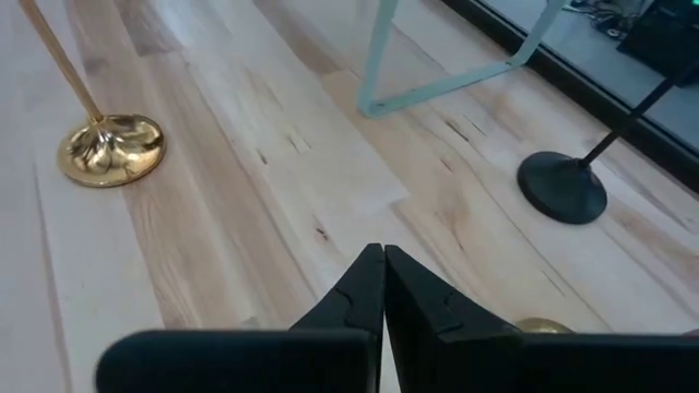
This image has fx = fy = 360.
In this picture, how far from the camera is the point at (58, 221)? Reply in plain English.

In camera coordinates, the point at (58, 221) has a depth of 8.4 in.

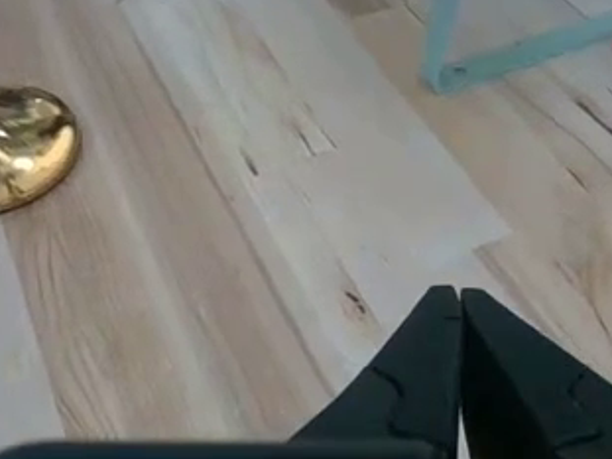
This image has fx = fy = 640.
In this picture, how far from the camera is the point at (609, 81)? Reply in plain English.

In camera coordinates, the point at (609, 81) has a depth of 12.2 in.

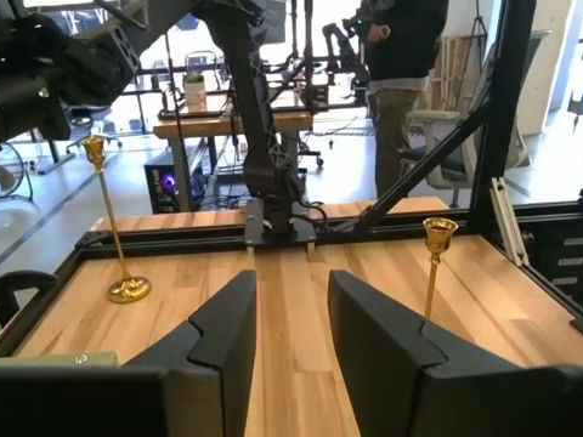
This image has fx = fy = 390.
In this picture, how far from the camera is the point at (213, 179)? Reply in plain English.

In camera coordinates, the point at (213, 179) has a depth of 116.9 in.

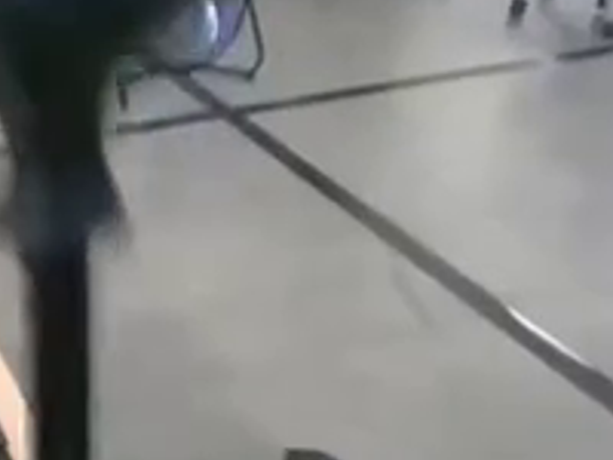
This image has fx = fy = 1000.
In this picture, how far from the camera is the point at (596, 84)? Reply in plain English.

In camera coordinates, the point at (596, 84) has a depth of 141.2 in.

